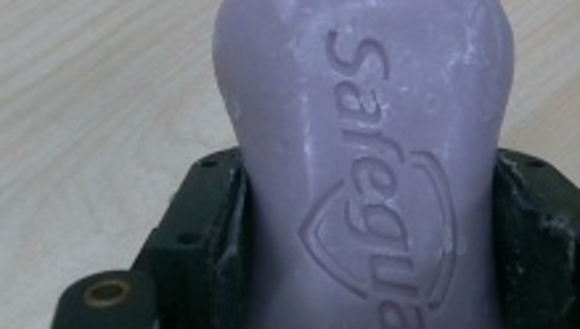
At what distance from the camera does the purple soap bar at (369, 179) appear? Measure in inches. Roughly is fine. 3 in
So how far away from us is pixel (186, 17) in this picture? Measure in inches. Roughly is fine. 8 in
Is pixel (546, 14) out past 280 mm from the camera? Nope
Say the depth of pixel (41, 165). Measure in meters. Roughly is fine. 0.19 m
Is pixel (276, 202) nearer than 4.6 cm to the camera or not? Nope
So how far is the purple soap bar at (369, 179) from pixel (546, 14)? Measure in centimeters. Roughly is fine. 17 cm
